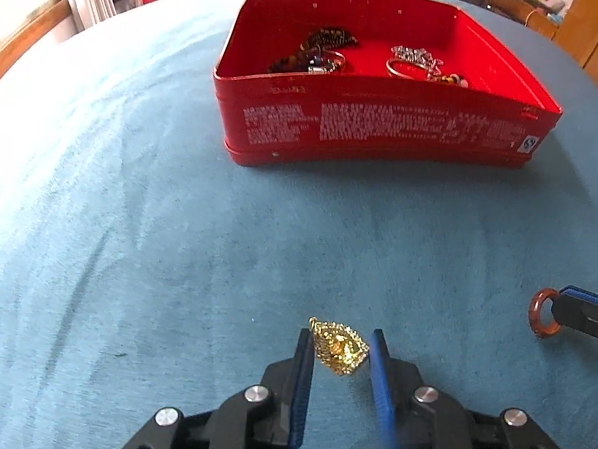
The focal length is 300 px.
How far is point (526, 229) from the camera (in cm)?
19.4
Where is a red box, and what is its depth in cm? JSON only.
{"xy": [357, 112], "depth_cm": 15.7}
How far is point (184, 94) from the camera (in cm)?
21.0
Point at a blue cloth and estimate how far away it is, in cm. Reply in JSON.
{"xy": [131, 271], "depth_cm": 14.7}
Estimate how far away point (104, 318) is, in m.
0.134
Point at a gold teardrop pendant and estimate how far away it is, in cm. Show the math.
Location: (341, 348)
Edges: (309, 319), (359, 365)
Apparent size = √((359 − 309)² + (365 − 319)²) = 68 px
Actual size ≈ 2.9 cm
Depth = focal length × actual size ÷ apparent size = 300 × 2.9 ÷ 68 = 12.8 cm
